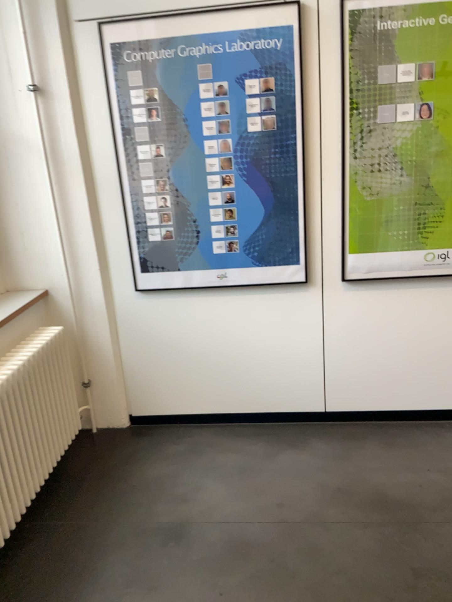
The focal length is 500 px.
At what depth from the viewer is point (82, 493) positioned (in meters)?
2.41

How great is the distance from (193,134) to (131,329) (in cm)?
109

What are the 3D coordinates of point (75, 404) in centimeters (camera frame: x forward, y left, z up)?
(273, 81, -60)

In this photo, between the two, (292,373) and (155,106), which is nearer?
(155,106)

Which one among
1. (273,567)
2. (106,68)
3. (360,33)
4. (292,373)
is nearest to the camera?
(273,567)

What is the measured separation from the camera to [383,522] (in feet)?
6.94

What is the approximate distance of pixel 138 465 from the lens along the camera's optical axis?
2605mm

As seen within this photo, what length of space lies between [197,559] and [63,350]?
1191 mm

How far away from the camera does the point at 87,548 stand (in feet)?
6.87

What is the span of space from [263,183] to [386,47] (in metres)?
0.80

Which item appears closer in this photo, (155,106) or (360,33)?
(360,33)

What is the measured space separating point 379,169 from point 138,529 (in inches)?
77.2

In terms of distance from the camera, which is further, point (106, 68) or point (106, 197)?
point (106, 197)

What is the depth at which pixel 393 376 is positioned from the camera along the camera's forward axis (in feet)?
9.01

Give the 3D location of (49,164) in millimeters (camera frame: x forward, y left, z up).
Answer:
(2520, 877, 649)

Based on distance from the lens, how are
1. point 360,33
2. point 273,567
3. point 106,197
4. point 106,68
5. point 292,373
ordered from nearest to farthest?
point 273,567, point 360,33, point 106,68, point 106,197, point 292,373

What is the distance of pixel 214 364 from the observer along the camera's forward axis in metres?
2.81

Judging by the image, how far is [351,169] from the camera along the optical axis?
241 cm

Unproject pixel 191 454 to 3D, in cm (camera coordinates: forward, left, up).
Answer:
(268, 18, -85)

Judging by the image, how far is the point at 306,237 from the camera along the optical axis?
8.34 feet

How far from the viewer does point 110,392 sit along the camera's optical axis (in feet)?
9.52

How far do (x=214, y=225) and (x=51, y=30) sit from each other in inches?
46.0

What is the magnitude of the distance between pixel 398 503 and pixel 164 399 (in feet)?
4.40
